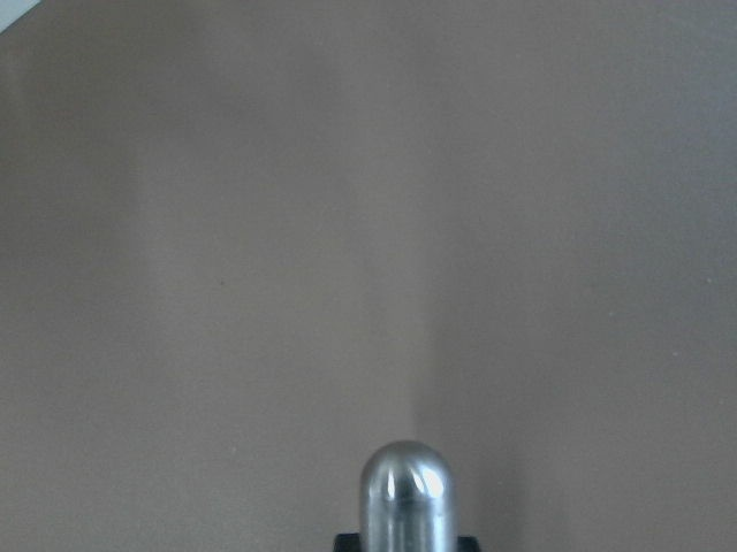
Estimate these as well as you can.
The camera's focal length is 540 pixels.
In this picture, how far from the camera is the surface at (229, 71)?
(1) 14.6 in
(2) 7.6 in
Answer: (2) 7.6 in
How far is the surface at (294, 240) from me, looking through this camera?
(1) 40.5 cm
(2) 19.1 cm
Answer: (2) 19.1 cm
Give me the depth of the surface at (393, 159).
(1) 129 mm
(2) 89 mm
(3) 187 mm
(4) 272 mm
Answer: (3) 187 mm
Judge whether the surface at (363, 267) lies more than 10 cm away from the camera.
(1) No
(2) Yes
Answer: (2) Yes
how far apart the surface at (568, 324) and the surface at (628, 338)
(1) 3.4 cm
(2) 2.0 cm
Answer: (2) 2.0 cm
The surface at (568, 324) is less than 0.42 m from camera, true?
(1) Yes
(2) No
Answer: (1) Yes
